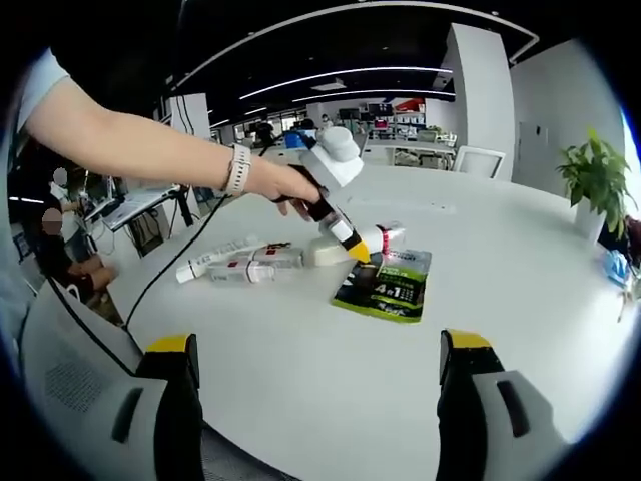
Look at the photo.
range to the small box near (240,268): 31.2 cm
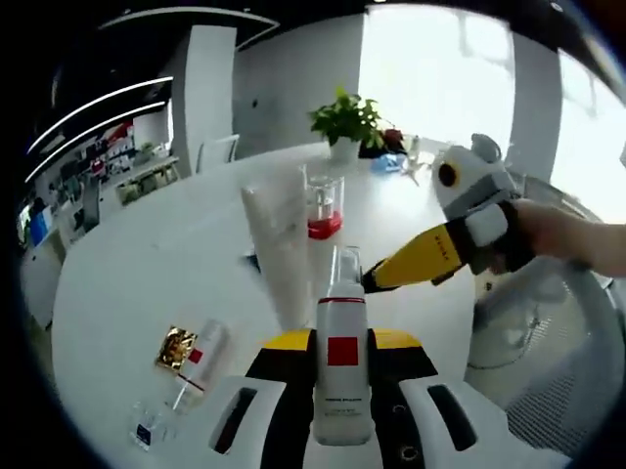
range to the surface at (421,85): 155.9 cm
